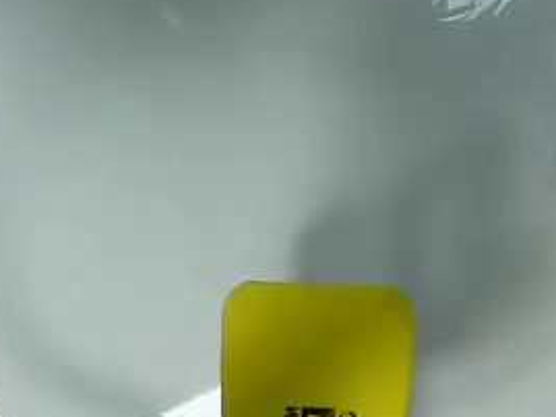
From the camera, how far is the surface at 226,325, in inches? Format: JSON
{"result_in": 4.1}
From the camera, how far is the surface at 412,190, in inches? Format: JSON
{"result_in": 7.0}
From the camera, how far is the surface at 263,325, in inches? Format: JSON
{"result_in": 4.0}
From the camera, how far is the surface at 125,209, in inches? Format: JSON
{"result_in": 7.5}
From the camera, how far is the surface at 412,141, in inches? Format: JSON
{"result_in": 7.2}
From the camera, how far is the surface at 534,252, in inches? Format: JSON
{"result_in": 6.7}
